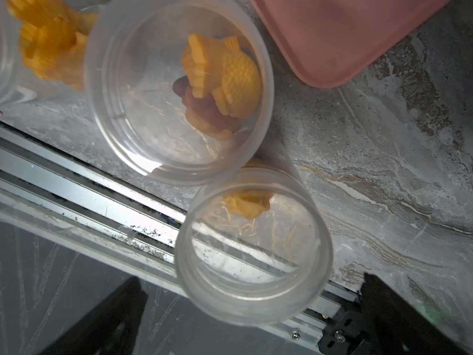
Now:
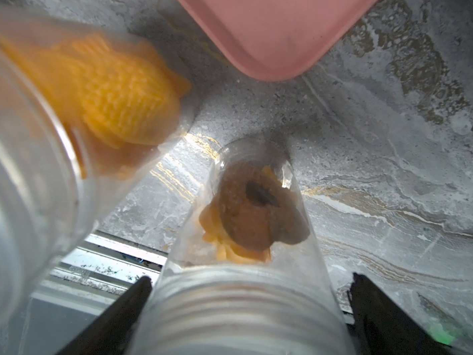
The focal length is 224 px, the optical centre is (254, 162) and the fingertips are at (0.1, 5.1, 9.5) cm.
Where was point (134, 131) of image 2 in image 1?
[239, 103]
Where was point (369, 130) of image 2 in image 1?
[381, 133]
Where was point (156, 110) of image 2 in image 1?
[252, 93]
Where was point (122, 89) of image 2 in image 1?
[242, 75]
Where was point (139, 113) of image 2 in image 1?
[245, 93]
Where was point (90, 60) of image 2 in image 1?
[231, 53]
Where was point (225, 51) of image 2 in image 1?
[290, 61]
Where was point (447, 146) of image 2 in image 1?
[436, 153]
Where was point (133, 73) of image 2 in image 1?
[247, 66]
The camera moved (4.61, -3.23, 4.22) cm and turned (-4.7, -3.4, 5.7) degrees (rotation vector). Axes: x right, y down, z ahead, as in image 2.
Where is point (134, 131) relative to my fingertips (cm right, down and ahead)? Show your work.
Match in image 1: (239, 103)
Lens distortion: small
With the camera's turn undone = (239, 103) rotated by (4.7, 3.4, -5.7) degrees = (245, 84)
Shift in x = 245 - 134 = 111 px
Pixels from centre = 245 - 254 = -9 px
Depth = (focal length × move right - pixels from centre × move ahead) / shift = (224 × 4.61 - (-9) × 4.22) / 111 = (1032.64 - (-37.98)) / 111 = 1070.62 / 111 = 9.6 cm
Right of the camera = (x - centre x) × depth / focal length = (134 - 254) × 9.6 / 224 = -5.1 cm
Down from the camera = (y - centre y) × depth / focal length = (131 - 162) × 9.6 / 224 = -1.3 cm
Offset = (right, down, depth) - fingertips = (-5.1, -1.3, 9.6) - (0.1, 5.1, 9.5) = (-5.2, -6.4, 0.1) cm
Between the fingers? no
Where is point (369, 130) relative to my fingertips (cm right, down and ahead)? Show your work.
Match in image 1: (381, 133)
Lens distortion: small
With the camera's turn undone = (381, 133) rotated by (4.7, 3.4, -5.7) degrees = (397, 99)
Shift in y = 99 - 130 = -31 px
Pixels from centre = 99 - 162 = -63 px
Depth = (focal length × move down - pixels from centre × move ahead) / shift = (224 × (-3.23) - (-63) × 4.22) / (-31) = (-723.52 - (-265.86)) / (-31) = -457.66 / (-31) = 14.8 cm
Right of the camera = (x - centre x) × depth / focal length = (369 - 254) × 14.8 / 224 = 7.6 cm
Down from the camera = (y - centre y) × depth / focal length = (130 - 162) × 14.8 / 224 = -2.1 cm
Offset = (right, down, depth) - fingertips = (7.6, -2.1, 14.8) - (0.1, 5.1, 9.5) = (7.5, -7.2, 5.3) cm
Between the fingers? no
